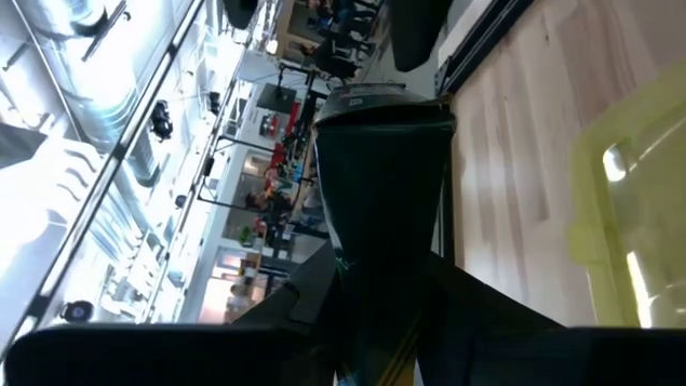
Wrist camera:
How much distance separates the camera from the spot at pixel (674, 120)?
Roughly 276mm from the viewpoint.
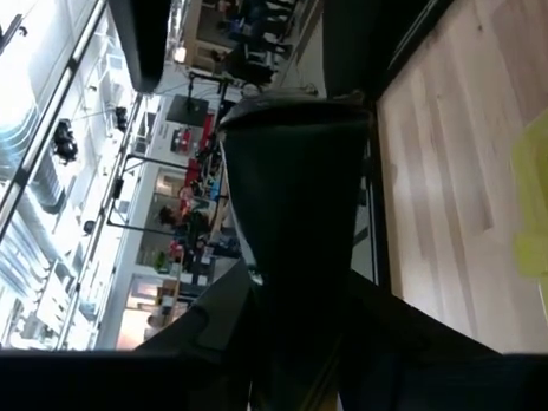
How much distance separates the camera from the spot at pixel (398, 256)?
Roughly 527mm from the viewpoint.
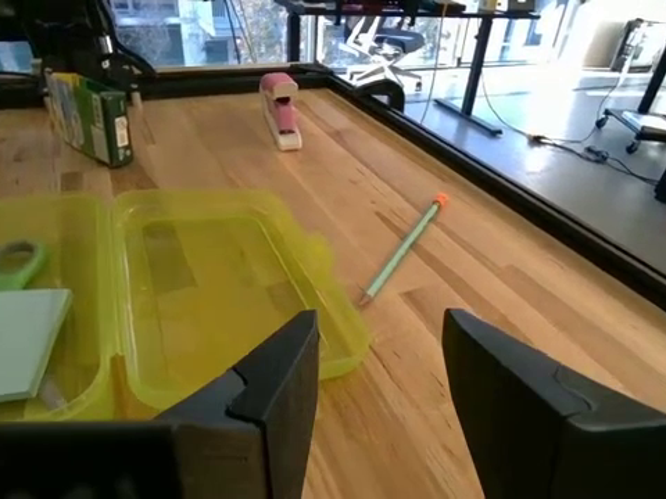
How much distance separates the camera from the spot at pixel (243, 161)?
Roughly 520mm from the viewpoint.
